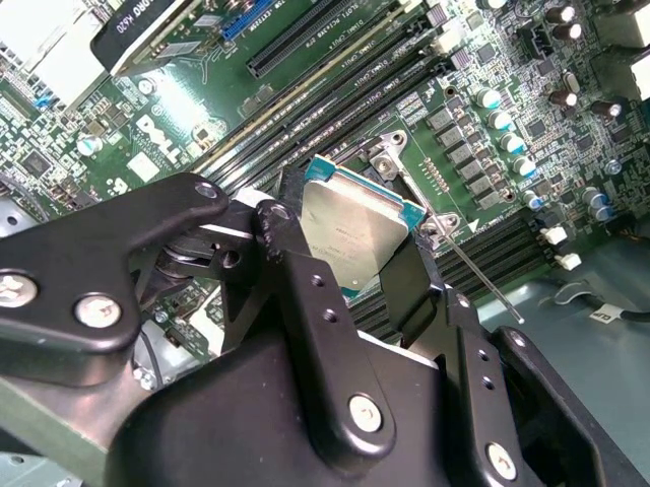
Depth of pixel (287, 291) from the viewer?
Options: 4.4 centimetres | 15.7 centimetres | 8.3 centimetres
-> 8.3 centimetres
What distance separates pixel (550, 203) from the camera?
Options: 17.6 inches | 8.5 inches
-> 8.5 inches
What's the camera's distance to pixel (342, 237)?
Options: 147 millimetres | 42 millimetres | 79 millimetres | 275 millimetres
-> 147 millimetres
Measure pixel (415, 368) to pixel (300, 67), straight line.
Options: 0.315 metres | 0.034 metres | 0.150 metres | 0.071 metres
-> 0.150 metres
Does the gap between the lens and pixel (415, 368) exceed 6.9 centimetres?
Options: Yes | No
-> Yes
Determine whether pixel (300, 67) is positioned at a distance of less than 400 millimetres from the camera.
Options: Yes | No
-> Yes
